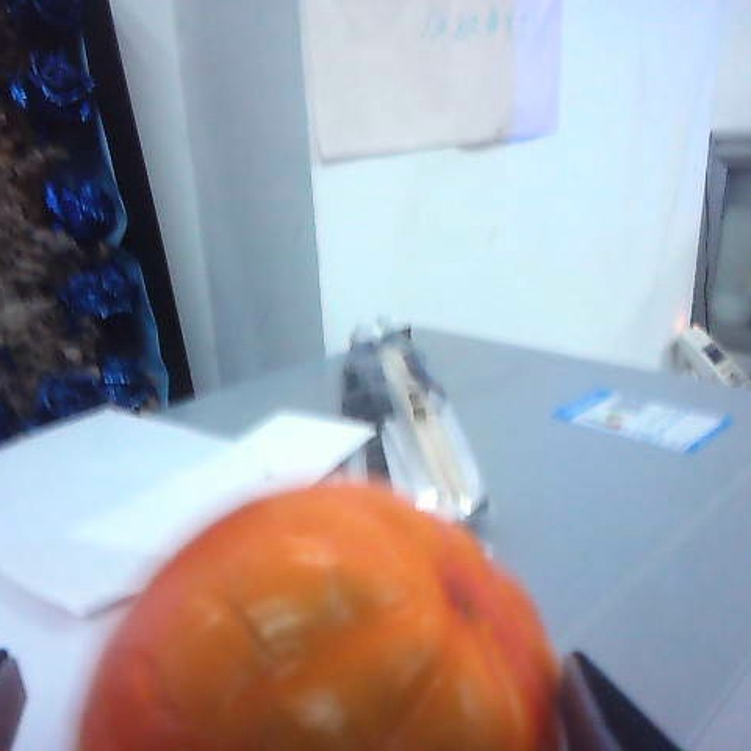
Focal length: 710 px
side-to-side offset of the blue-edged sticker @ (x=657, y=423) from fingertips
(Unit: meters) Right 0.143 meters
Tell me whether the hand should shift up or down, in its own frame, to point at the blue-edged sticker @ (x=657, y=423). Down
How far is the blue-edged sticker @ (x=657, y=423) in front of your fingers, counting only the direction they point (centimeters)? ~20.7 centimeters
